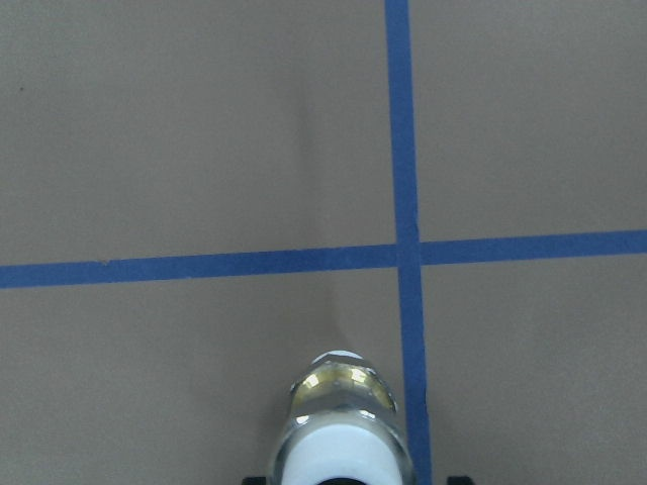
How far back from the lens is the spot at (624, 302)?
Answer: 20.3 cm
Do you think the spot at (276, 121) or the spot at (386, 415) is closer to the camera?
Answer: the spot at (386, 415)
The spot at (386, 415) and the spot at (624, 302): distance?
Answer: 12.3 cm
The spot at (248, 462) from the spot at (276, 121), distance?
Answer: 15.1 cm
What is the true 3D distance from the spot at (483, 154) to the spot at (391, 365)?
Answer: 10.0 cm
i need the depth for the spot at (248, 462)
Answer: 21.0 cm
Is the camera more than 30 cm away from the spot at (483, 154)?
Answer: no
